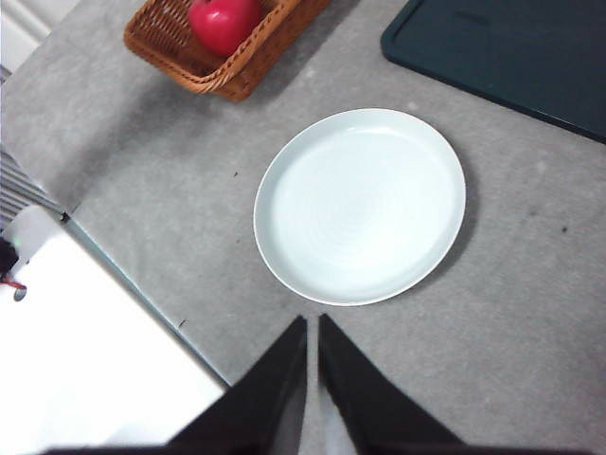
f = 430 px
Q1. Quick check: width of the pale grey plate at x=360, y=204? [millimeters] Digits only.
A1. 184

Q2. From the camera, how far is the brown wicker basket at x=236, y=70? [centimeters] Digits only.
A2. 42.0

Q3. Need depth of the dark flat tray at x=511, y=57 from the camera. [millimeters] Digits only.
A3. 383

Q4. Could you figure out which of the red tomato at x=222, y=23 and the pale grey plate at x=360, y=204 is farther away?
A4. red tomato

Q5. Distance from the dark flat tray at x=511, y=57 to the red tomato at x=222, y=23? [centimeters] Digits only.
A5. 29.0

